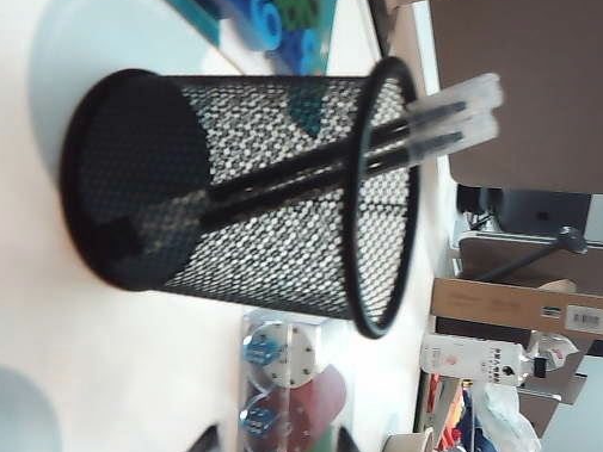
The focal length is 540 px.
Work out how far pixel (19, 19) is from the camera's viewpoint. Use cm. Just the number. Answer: 15.7
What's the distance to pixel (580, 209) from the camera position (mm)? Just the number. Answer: 1357
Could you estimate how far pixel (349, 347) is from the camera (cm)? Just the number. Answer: 34.6
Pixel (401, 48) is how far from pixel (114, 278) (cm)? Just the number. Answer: 48.4
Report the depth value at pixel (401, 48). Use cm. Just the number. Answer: 59.0
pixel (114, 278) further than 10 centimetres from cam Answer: yes
